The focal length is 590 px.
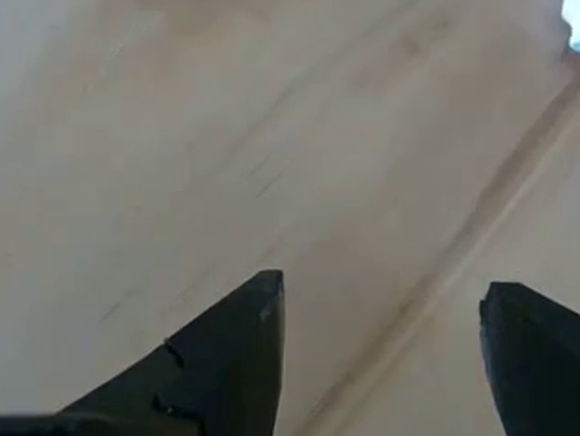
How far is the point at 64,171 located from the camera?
0.152 m

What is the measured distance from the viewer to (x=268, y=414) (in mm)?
91

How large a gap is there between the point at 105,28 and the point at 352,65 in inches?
2.54

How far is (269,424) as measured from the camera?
0.093m

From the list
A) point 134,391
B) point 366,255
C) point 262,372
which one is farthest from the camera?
point 366,255

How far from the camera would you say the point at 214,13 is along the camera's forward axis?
155mm

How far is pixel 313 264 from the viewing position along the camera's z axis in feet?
0.488

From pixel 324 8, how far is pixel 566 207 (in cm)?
8.2

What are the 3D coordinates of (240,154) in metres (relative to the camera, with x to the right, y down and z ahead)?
(-0.012, -0.016, 0.152)

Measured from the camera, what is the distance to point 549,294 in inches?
5.80

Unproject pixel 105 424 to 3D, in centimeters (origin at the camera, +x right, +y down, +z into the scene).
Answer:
(-1.2, 1.3, 3.9)

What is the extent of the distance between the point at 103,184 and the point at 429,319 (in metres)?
0.088

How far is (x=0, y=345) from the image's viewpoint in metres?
0.148

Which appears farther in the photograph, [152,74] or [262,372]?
[152,74]

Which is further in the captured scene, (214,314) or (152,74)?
(152,74)

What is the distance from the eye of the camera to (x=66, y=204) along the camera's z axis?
15.1 cm

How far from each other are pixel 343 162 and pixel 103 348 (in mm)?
74

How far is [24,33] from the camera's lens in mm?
155

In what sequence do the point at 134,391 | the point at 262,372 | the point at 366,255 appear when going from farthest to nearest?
the point at 366,255 > the point at 262,372 > the point at 134,391

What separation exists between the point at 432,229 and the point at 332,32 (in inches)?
2.29

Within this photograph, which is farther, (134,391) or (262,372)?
(262,372)

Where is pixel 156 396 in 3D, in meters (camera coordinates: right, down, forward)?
(-0.014, 0.019, 0.064)

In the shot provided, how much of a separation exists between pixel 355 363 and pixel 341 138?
5.7 centimetres
